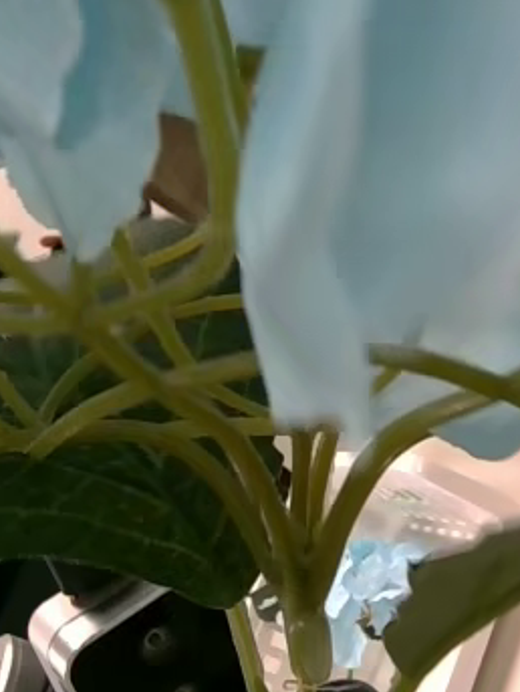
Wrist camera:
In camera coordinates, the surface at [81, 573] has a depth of 172 millimetres.
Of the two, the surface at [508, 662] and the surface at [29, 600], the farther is the surface at [29, 600].
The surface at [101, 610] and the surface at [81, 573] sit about 9 millimetres from each other.
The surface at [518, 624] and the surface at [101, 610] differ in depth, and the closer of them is the surface at [101, 610].
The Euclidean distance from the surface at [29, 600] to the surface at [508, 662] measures 1662 millimetres.
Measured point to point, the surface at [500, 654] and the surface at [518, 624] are 27 millimetres apart.
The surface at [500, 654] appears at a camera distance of 564 millimetres.
